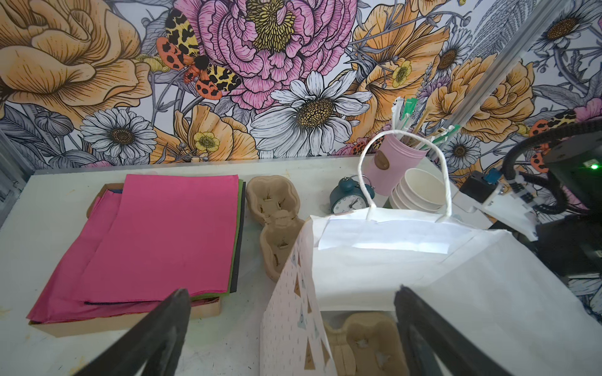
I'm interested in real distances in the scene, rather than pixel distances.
| pixel 512,322–pixel 50,74 distance | 70 centimetres |
| pixel 408,233-to-pixel 50,74 depth gap | 15 centimetres |
| pixel 305,195 to pixel 344,37 dist | 35 centimetres |
| sensor-to-pixel 505,359 distance | 21 centimetres |
| front-most of pixel 512,322, pixel 115,107 | Pixel 512,322 |
| real distance pixel 115,107 to pixel 408,233 | 54 centimetres |
